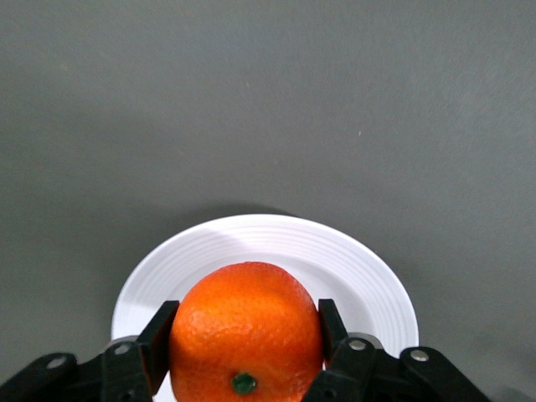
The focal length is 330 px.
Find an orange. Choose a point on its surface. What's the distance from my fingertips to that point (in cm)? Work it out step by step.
Where the fingertips would meet: at (250, 327), depth ≈ 16.4 cm
Orange: at (246, 335), depth ≈ 12.0 cm
Forward = object depth - fingertip depth = 12.0 - 16.4 = -4.4 cm
Right of the fingertips ≈ 0.2 cm
Down from the fingertips ≈ -1.4 cm
Straight-line distance = √(forward² + right² + down²) = √((-4.4)² + 0.2² + (-1.4)²) = 4.6 cm
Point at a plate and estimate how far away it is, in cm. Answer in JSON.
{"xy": [332, 264], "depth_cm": 21.7}
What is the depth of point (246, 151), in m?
0.224
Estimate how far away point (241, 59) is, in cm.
20.6
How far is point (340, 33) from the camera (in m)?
0.200
